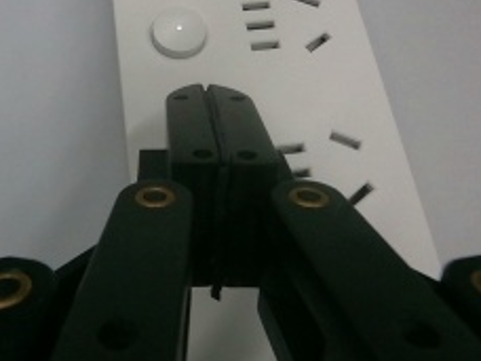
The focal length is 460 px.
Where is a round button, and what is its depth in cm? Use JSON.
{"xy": [180, 28], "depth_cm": 12.4}
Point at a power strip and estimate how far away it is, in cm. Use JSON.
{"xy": [239, 17], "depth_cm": 12.7}
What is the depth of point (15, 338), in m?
0.053
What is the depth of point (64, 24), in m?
0.163
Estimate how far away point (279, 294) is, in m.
0.077
